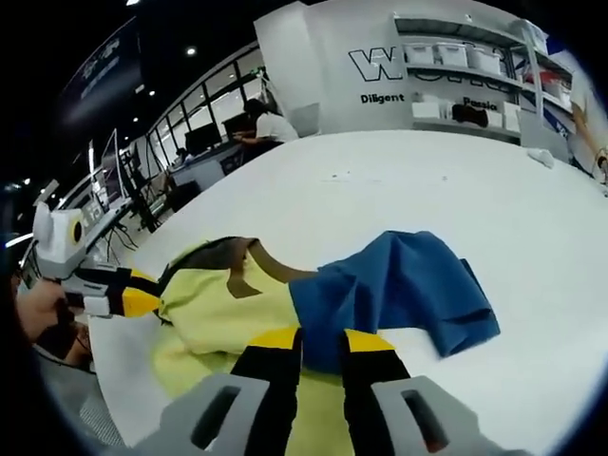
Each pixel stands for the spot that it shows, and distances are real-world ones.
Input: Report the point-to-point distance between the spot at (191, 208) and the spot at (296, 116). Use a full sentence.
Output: Taking depth into account, the spot at (191, 208) and the spot at (296, 116) are 1.899 metres apart.
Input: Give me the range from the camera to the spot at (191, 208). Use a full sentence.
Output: In camera coordinates, the spot at (191, 208) has a depth of 0.513 metres.
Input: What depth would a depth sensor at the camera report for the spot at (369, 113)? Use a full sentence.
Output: Relative to the camera, the spot at (369, 113) sits at a depth of 2.062 metres.
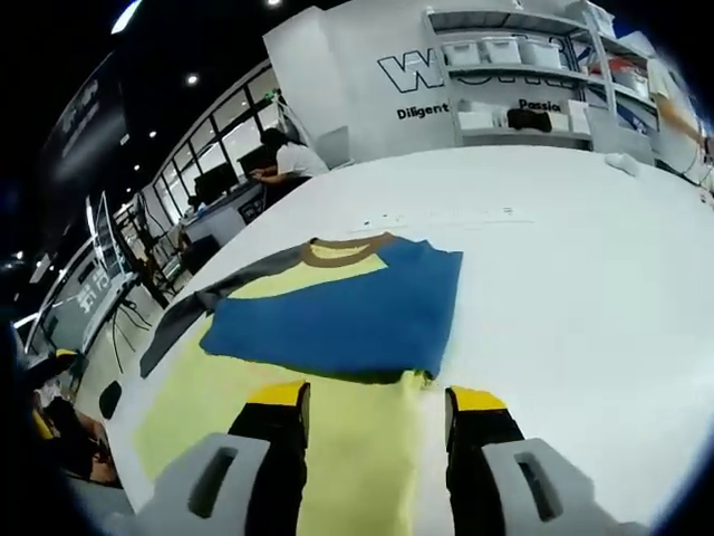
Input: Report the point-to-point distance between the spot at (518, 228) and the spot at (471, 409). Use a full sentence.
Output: Taking depth into account, the spot at (518, 228) and the spot at (471, 409) are 0.302 metres apart.
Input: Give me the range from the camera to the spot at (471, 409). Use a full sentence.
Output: In camera coordinates, the spot at (471, 409) has a depth of 0.079 metres.
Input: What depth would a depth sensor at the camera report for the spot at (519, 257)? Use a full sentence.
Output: Relative to the camera, the spot at (519, 257) sits at a depth of 0.244 metres.
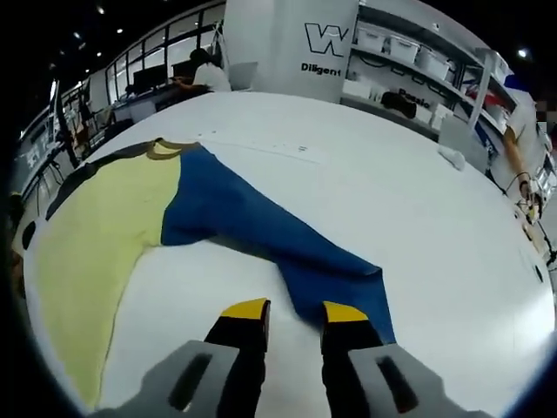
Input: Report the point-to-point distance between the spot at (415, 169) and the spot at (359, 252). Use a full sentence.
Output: Taking depth into account, the spot at (415, 169) and the spot at (359, 252) are 0.310 metres apart.
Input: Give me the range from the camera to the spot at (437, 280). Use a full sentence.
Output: In camera coordinates, the spot at (437, 280) has a depth of 0.155 metres.
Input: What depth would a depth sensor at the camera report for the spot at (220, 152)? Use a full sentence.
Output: Relative to the camera, the spot at (220, 152) sits at a depth of 0.289 metres.
